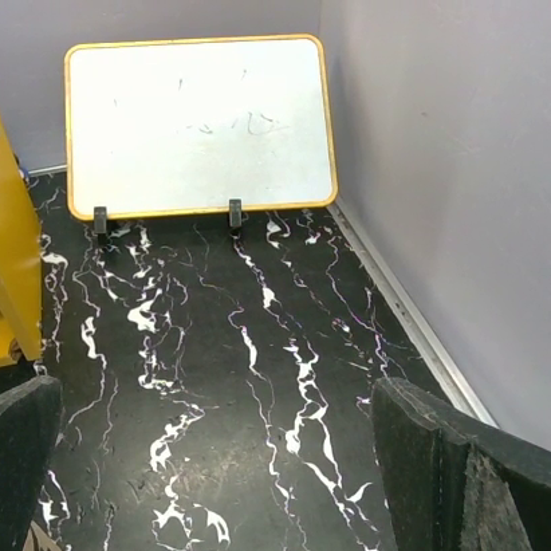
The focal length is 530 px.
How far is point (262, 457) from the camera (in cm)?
41.3
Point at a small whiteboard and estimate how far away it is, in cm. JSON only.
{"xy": [184, 126], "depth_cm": 59.3}
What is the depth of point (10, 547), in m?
0.115
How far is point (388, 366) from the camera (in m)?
0.468
